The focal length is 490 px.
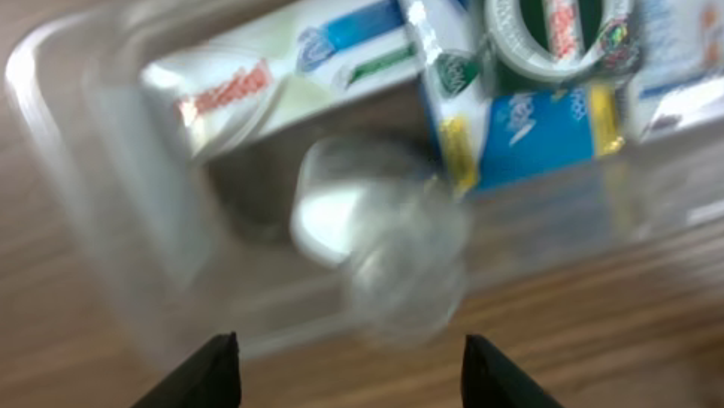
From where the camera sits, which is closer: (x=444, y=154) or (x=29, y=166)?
(x=444, y=154)

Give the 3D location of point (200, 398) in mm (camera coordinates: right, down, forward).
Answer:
(-24, 29, 73)

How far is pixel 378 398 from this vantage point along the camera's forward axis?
0.30m

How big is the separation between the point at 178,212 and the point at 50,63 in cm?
10.1

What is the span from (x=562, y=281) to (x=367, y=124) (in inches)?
5.66

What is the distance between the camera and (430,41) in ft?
0.69

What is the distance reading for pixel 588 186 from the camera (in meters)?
0.27

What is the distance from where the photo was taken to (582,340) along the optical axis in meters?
0.29

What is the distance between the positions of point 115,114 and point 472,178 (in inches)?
7.20

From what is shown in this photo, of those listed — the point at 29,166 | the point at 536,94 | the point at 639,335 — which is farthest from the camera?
the point at 639,335

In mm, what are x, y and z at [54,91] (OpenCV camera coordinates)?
(-162, -59, 250)

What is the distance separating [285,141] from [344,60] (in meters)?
0.06

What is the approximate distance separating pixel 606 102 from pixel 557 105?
22 millimetres

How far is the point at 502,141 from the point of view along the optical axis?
220 millimetres

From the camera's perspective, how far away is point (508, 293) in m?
0.28

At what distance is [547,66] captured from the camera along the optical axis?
0.19 metres

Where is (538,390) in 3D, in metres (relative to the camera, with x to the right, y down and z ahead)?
(0.026, 0.027, 0.071)

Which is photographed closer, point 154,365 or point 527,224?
point 527,224

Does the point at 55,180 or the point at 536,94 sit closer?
the point at 536,94

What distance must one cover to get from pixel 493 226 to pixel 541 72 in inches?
4.03

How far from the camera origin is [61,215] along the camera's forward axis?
0.879ft

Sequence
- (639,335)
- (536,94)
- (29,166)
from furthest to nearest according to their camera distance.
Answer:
(639,335) → (29,166) → (536,94)

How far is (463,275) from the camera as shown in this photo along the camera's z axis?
0.28m
